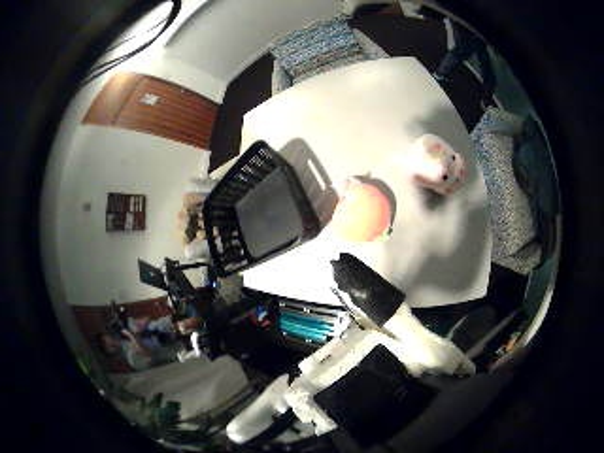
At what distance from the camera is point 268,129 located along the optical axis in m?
0.494

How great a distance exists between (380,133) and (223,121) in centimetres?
305.3

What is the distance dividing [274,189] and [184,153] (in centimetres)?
269.6

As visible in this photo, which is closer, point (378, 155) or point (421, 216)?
point (421, 216)

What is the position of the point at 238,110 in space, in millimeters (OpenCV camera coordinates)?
(-1055, -1971, 1953)

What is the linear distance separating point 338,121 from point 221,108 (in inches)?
137.10

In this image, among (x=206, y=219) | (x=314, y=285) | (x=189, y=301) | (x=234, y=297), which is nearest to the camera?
(x=314, y=285)

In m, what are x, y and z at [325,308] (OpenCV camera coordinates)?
(0.087, 0.281, 0.416)

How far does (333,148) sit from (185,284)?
128.4 cm

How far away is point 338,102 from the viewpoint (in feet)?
1.162

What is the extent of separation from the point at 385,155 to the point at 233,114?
9.460 feet

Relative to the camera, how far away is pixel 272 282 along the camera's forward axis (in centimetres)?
46.4

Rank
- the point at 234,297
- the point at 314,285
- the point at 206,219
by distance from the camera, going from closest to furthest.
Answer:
the point at 314,285 → the point at 206,219 → the point at 234,297

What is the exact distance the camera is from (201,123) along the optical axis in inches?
82.48

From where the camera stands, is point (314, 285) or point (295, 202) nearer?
point (295, 202)

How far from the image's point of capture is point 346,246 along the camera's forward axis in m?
0.348

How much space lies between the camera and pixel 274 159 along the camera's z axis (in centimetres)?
30.2

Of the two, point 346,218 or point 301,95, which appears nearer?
point 346,218

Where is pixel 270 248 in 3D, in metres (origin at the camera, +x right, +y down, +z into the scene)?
(-0.094, 0.085, 0.465)

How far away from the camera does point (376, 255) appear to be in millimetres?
311

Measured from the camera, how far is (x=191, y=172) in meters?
2.088

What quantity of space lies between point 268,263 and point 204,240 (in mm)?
762

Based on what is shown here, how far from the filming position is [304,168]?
41.3 cm
